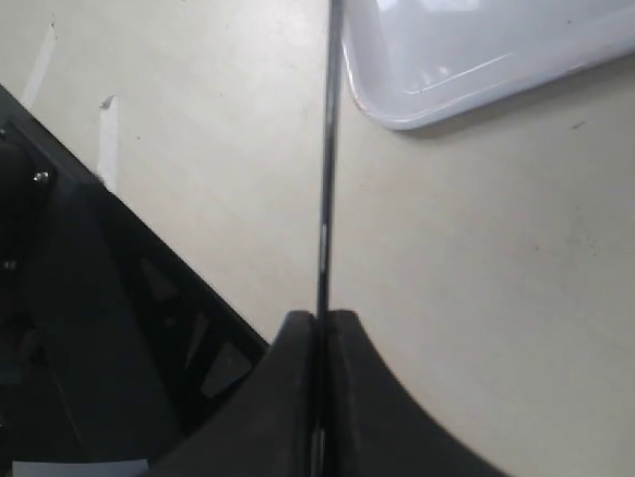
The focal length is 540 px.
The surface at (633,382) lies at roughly 19 centimetres from the camera.
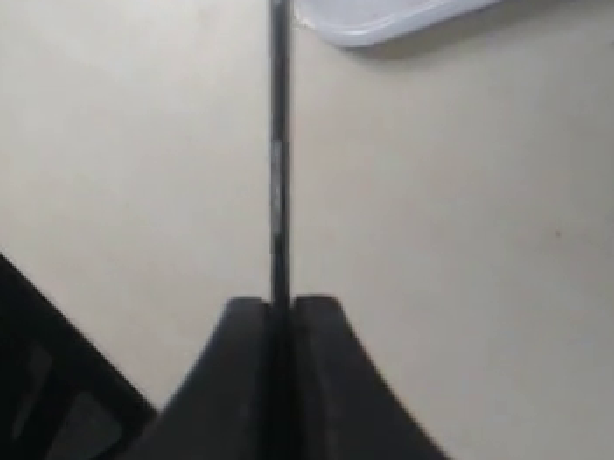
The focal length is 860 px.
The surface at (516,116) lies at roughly 22 centimetres from the camera.
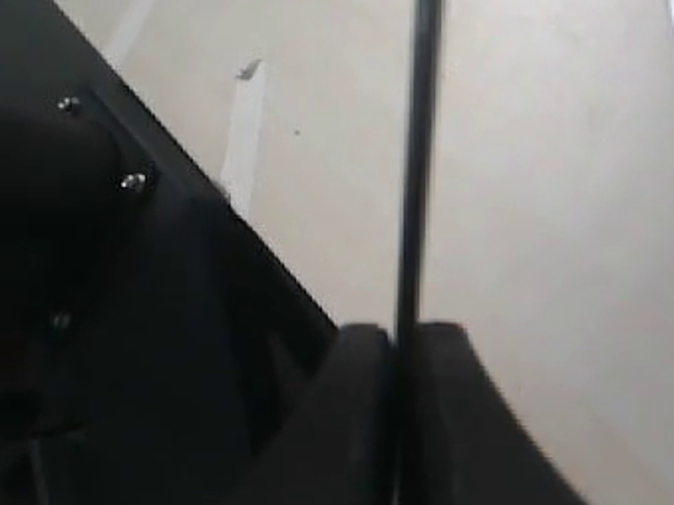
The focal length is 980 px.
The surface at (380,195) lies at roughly 35 centimetres from the camera.
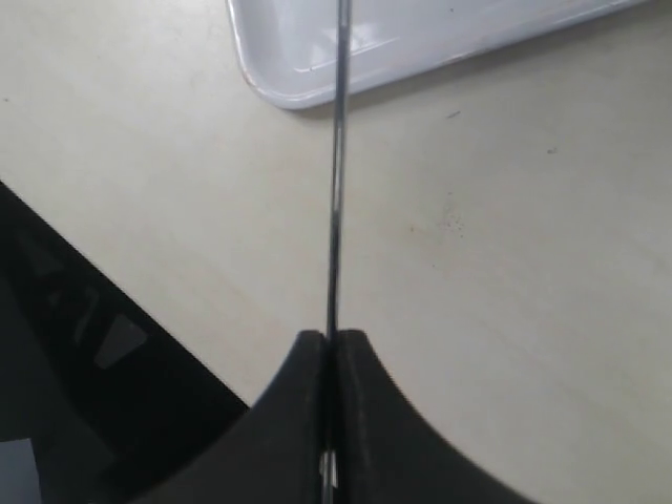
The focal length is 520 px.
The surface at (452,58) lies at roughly 20 centimetres from the camera.
